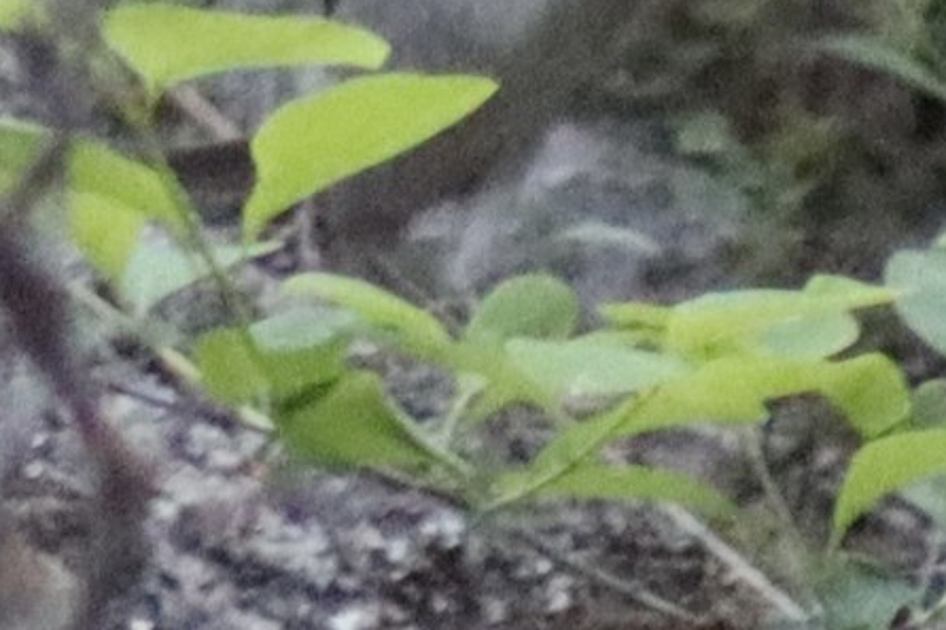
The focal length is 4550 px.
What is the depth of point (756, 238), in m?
1.277
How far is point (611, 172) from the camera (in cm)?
137.0
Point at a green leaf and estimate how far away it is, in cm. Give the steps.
Position in the image: (230, 43)
Edges: (104, 39), (387, 49)
Size in pixels = sqrt((387 - 104)^2 + (49 - 39)^2) = 283 px
True size: about 4.6 cm
Distance = focal length * true size / size in pixels = 4550 * 4.6 / 283 = 74.0 cm
